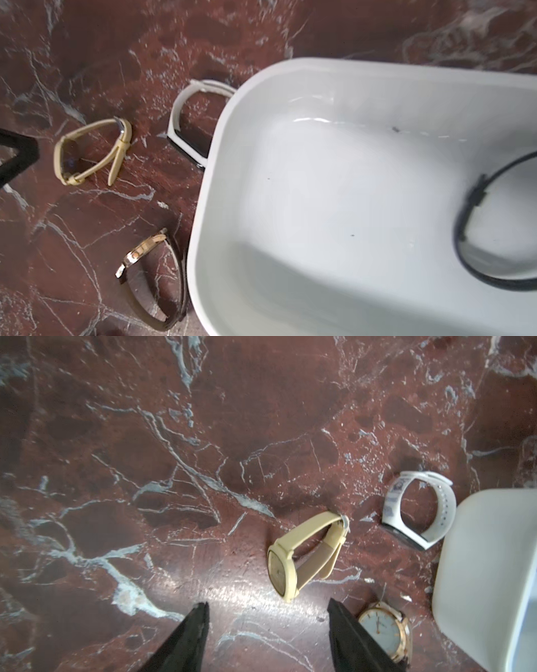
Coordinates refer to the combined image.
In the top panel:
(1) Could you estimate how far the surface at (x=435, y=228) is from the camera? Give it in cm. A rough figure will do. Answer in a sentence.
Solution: From the viewpoint of this photo, the surface at (x=435, y=228) is 24 centimeters away.
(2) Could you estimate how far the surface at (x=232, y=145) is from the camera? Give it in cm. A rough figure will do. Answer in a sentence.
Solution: From the viewpoint of this photo, the surface at (x=232, y=145) is 23 centimeters away.
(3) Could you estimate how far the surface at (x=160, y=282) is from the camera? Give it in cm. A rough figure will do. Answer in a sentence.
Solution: From the viewpoint of this photo, the surface at (x=160, y=282) is 27 centimeters away.
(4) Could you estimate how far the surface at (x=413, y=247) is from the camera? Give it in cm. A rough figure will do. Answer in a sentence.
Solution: From the viewpoint of this photo, the surface at (x=413, y=247) is 24 centimeters away.
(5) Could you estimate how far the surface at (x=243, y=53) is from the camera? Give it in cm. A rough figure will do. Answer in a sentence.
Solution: From the viewpoint of this photo, the surface at (x=243, y=53) is 28 centimeters away.
